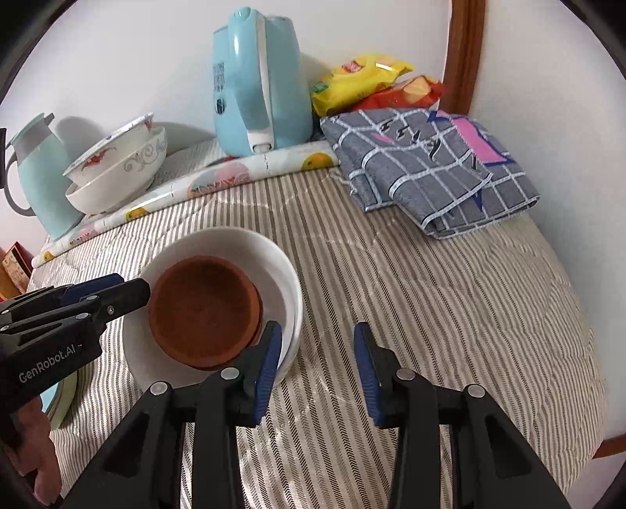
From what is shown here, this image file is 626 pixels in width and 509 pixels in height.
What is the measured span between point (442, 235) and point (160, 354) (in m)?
0.26

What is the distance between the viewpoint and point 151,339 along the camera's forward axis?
128 mm

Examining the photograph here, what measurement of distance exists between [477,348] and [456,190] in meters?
0.16

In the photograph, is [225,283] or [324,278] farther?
[324,278]

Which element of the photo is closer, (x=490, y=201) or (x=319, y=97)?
(x=490, y=201)

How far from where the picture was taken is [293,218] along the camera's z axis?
241 mm

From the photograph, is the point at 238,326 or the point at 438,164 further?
the point at 438,164

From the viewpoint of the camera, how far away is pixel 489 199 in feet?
0.78

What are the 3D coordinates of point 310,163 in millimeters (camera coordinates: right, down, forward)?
(-9, -125, 271)

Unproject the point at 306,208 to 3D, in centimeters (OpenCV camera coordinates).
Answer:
(-1.2, -6.2, 24.9)

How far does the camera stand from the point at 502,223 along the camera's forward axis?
24.0 cm

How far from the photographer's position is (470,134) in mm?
248

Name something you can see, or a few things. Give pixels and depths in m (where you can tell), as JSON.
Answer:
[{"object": "fruit-print mat", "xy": [219, 180], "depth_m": 0.256}, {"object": "pale teal jug", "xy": [39, 176]}, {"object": "blue kettle", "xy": [258, 86], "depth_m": 0.179}, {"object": "striped cloth", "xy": [430, 313], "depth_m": 0.180}]

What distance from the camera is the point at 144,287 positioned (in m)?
0.13

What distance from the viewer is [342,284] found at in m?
0.20

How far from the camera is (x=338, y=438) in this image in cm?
13.2

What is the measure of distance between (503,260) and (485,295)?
2.41 inches

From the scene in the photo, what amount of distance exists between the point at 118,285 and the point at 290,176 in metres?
0.23
